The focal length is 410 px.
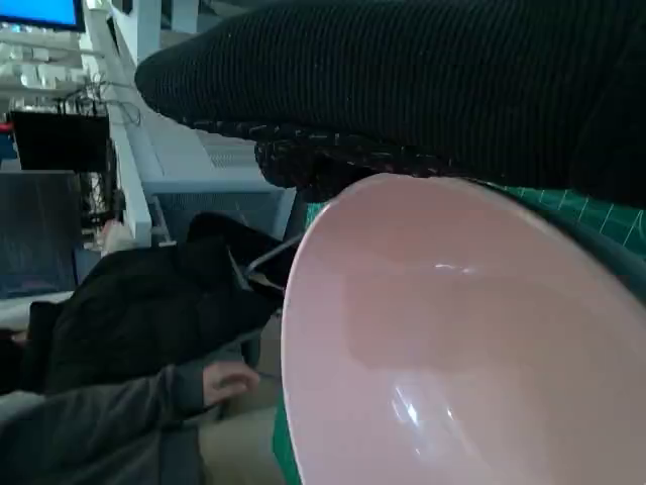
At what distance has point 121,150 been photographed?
5.517 feet

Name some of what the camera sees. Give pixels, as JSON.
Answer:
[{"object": "bowl", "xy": [453, 354]}, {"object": "glove", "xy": [425, 91]}]

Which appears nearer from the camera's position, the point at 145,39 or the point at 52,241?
the point at 145,39

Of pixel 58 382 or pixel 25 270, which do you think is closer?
pixel 58 382

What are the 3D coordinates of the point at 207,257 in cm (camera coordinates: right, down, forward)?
(-37.8, 5.3, 134.0)

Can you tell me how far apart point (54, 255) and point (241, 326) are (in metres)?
1.130

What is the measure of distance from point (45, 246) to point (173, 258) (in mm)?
869

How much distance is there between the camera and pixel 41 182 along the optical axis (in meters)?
1.631

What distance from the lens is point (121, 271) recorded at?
1.231m

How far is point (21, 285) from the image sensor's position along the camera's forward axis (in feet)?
5.944

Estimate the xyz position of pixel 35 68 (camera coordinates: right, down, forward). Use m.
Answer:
(-2.173, -1.312, 3.074)

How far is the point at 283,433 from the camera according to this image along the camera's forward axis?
466 millimetres

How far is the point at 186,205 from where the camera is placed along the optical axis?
1742 mm

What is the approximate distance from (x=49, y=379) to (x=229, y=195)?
3.271 ft

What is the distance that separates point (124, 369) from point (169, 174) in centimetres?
87.2

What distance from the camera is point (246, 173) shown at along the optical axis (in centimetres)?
186.5

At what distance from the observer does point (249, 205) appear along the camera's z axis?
6.286ft
